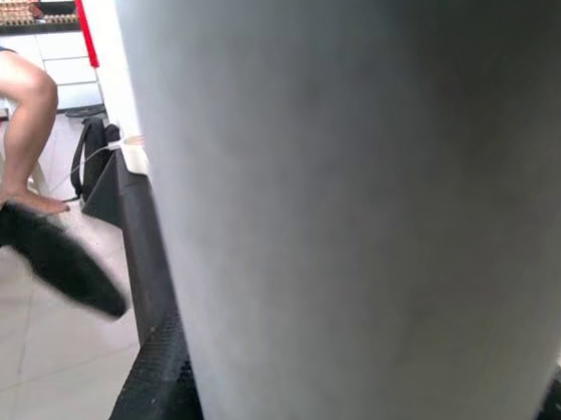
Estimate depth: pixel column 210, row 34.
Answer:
Looks like 0.044 m.
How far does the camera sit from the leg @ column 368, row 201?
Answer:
0.047 m, roughly.
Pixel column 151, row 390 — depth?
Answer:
Estimated at 0.062 m.
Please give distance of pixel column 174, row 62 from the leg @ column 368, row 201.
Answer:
Roughly 0.028 m in a straight line.
